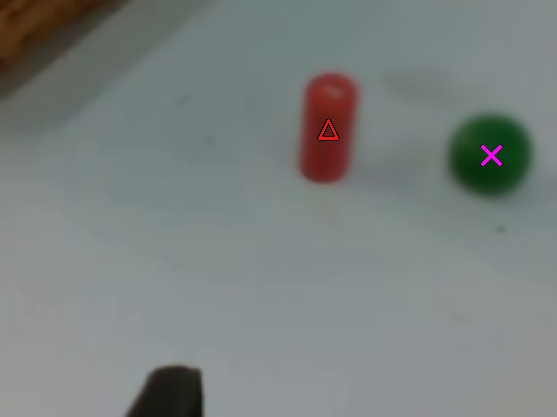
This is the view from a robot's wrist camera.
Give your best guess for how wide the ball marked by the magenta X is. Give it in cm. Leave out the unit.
4.3

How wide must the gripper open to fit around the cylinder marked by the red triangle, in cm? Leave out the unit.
2.7

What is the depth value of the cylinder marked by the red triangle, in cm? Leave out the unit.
47.5

